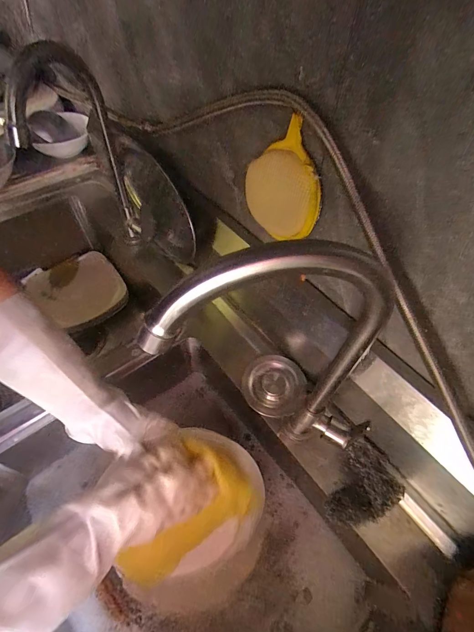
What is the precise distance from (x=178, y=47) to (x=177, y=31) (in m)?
0.016

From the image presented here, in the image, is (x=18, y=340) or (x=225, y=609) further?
(x=225, y=609)

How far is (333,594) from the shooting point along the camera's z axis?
39.2cm

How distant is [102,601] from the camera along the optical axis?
387 mm

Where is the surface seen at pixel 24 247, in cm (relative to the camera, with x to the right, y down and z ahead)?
(-45.6, -14.6, 67.4)

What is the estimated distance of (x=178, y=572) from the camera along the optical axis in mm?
403

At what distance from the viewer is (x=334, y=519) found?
12.81 inches

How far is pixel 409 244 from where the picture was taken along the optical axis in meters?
0.262

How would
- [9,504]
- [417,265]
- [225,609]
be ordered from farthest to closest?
[9,504]
[225,609]
[417,265]

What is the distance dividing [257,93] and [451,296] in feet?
0.835

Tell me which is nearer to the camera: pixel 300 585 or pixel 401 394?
pixel 401 394

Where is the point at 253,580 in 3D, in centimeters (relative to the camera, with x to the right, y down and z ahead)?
(2.2, 34.4, 40.9)

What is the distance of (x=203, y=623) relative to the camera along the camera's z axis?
0.384 m

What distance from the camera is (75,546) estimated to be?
29.3cm

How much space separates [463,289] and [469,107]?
0.124 m

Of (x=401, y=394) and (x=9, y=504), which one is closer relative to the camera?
(x=401, y=394)

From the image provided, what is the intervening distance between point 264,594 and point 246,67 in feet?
2.080

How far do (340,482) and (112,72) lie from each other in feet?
2.263

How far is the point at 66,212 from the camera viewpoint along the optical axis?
0.671m

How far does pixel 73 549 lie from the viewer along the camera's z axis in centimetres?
29.1

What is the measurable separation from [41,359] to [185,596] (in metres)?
0.347

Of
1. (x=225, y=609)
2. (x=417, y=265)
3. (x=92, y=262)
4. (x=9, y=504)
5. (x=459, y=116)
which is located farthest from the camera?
(x=92, y=262)

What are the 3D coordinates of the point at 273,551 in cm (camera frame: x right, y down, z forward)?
(5.0, 32.0, 42.7)
